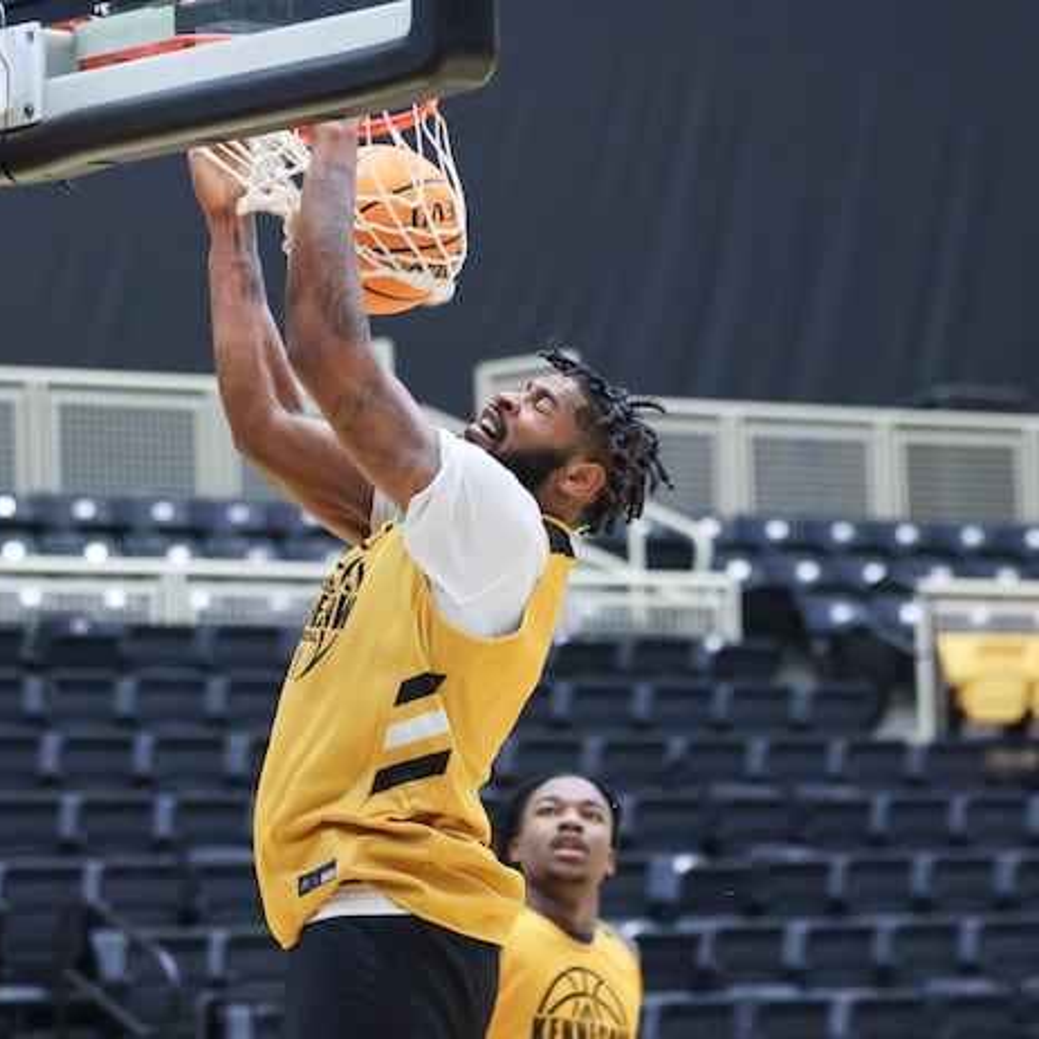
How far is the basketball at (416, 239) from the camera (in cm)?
633.2
